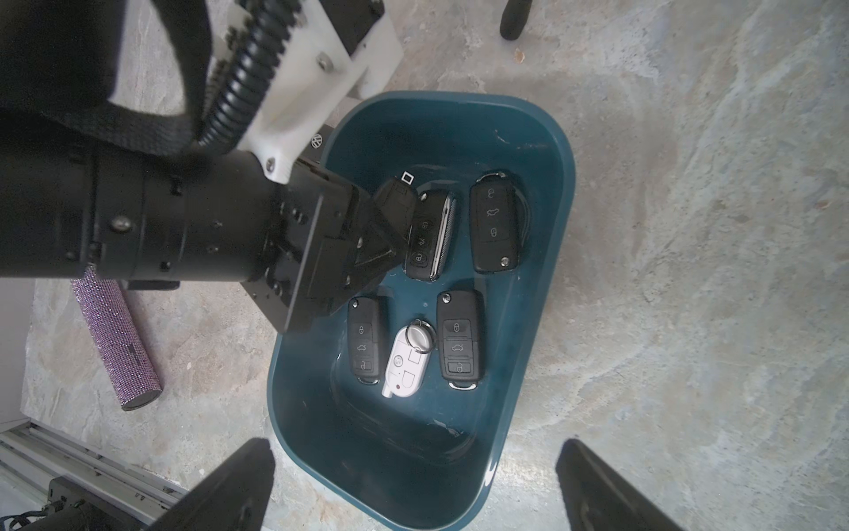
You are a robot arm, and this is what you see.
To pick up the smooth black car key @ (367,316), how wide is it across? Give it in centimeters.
Roughly 3.4 centimeters.
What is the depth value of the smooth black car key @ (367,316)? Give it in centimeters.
Roughly 24.8 centimeters.
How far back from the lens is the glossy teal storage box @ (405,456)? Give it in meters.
Roughly 0.235 meters.
